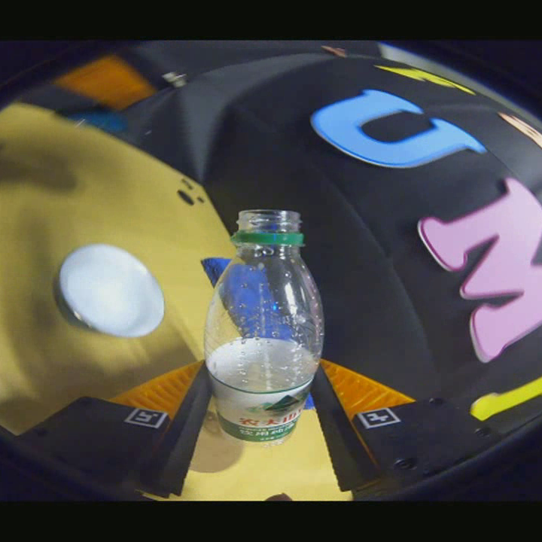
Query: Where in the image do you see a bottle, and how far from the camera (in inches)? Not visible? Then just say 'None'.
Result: (264, 331), 4 inches
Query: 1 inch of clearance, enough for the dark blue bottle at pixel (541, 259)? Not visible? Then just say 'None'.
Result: None
